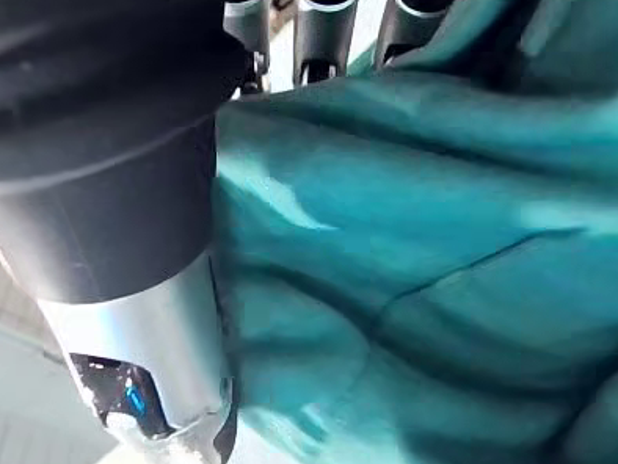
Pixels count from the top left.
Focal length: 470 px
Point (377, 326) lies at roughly 9.0 cm from the camera.
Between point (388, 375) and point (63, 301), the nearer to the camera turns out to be point (63, 301).
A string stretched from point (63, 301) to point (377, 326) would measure 5.4 cm.
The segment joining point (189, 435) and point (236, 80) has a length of 5.9 cm.
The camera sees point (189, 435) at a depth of 8.1 cm.
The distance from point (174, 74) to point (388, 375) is 6.3 cm.
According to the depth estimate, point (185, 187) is 6.5 cm from the camera.
